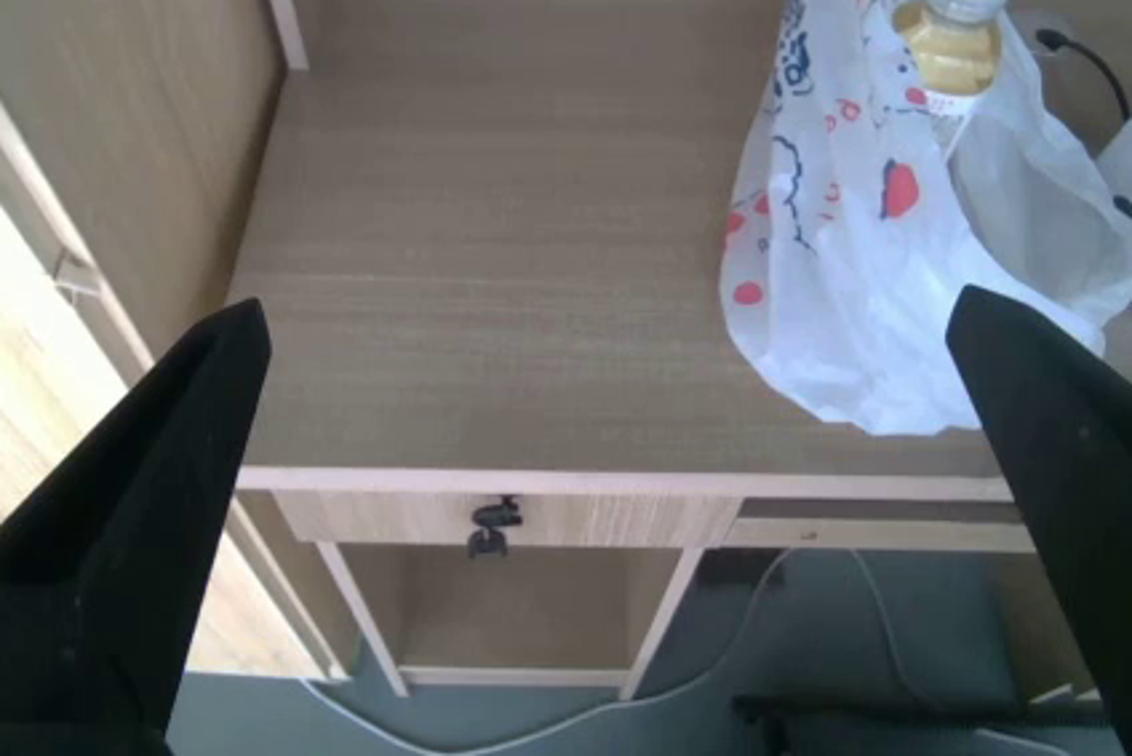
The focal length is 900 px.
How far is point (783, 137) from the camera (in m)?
0.52
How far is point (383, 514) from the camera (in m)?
0.56
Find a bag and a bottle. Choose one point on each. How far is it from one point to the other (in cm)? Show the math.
Bag: pixel (858, 239), depth ~ 45.4 cm
Bottle: pixel (946, 22), depth ~ 45.7 cm
Offset in the image plane ~ 12.3 cm
Depth offset = 45.7 - 45.4 = 0.3 cm
Distance = sqrt(offset in the image plane**2 + depth offset**2) = sqrt(12.3**2 + 0.3**2) = 12.3 cm
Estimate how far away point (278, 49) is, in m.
0.66
